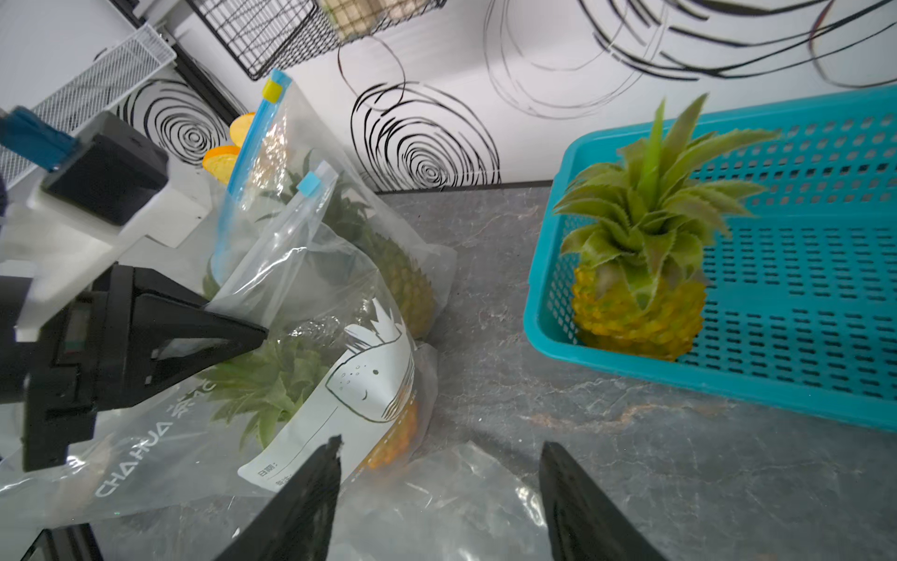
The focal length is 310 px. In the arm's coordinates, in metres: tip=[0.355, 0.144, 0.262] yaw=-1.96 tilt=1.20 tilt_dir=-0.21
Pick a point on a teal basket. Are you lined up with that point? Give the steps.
Teal basket: at (795, 343)
Going straight down, the gripper lands at: (563, 526)
Error right in the picture ≈ 0.220 m
Error up in the picture ≈ 0.114 m
Picture right, in the arm's axes = (cos(yaw), sin(yaw)) = (cos(-1.96), sin(-1.96)) = (-0.379, -0.925)
Picture up, in the arm's axes = (-sin(yaw), cos(yaw)) = (0.925, -0.379)
Move = error right * picture right + error up * picture up = 0.220 * (-0.379, -0.925) + 0.114 * (0.925, -0.379) = (0.022, -0.247) m
Target = tip + move = (0.355, 0.144) + (0.022, -0.247) = (0.377, -0.103) m
Length of the move = sqrt(0.022^2 + (-0.247)^2) = 0.248 m
Lined up (within 0.02 m)? 0.248 >= 0.02, so no
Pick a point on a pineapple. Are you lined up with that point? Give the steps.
Pineapple: at (655, 213)
Going straight down, the gripper lands at: (563, 526)
Error right in the picture ≈ 0.108 m
Error up in the picture ≈ 0.124 m
Picture right, in the arm's axes = (cos(yaw), sin(yaw)) = (cos(-1.96), sin(-1.96)) = (-0.379, -0.925)
Picture up, in the arm's axes = (-sin(yaw), cos(yaw)) = (0.925, -0.379)
Move = error right * picture right + error up * picture up = 0.108 * (-0.379, -0.925) + 0.124 * (0.925, -0.379) = (0.074, -0.147) m
Target = tip + move = (0.355, 0.144) + (0.074, -0.147) = (0.429, -0.003) m
Length of the move = sqrt(0.074^2 + (-0.147)^2) = 0.165 m
Lined up (within 0.02 m)? 0.165 >= 0.02, so no
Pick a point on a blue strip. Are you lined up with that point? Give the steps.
Blue strip: at (266, 113)
Going straight down, the gripper lands at: (563, 526)
Error right in the picture ≈ -0.127 m
Error up in the picture ≈ 0.226 m
Picture right, in the arm's axes = (cos(yaw), sin(yaw)) = (cos(-1.96), sin(-1.96)) = (-0.379, -0.925)
Picture up, in the arm's axes = (-sin(yaw), cos(yaw)) = (0.925, -0.379)
Move = error right * picture right + error up * picture up = -0.127 * (-0.379, -0.925) + 0.226 * (0.925, -0.379) = (0.257, 0.032) m
Target = tip + move = (0.355, 0.144) + (0.257, 0.032) = (0.612, 0.176) m
Length of the move = sqrt(0.257^2 + 0.032^2) = 0.259 m
Lined up (within 0.02 m)? 0.259 >= 0.02, so no
